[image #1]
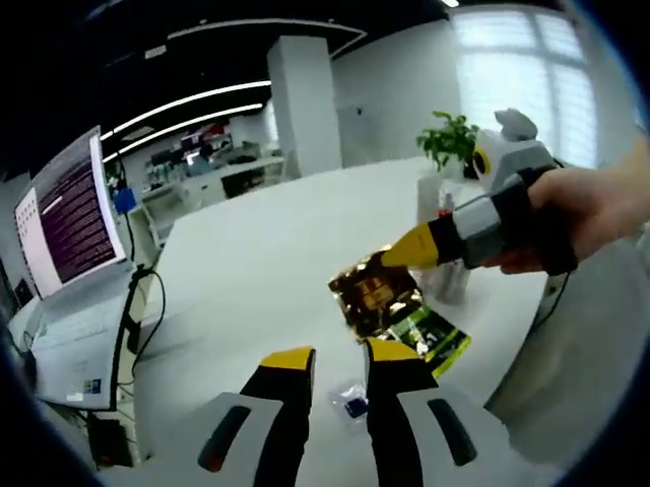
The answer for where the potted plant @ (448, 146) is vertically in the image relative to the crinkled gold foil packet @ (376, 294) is up.
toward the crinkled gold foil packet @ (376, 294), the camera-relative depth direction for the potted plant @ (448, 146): closer
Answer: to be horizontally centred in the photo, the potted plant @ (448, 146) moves left.
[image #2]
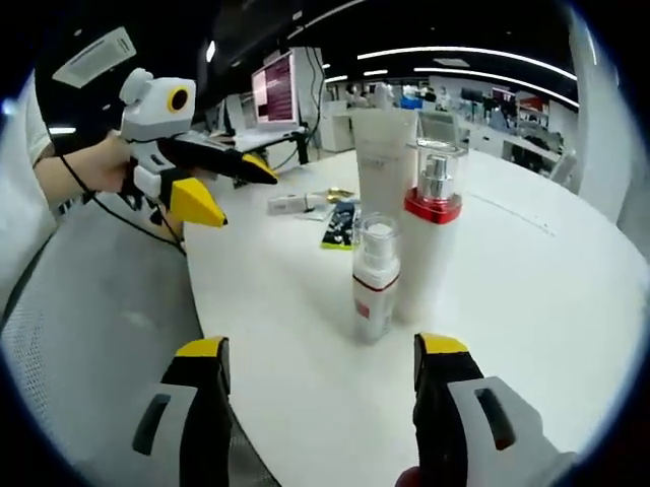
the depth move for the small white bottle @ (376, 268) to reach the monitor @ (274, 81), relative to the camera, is farther
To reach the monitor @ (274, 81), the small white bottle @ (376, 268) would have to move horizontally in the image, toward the left.
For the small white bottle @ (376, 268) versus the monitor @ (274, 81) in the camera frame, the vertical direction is down.
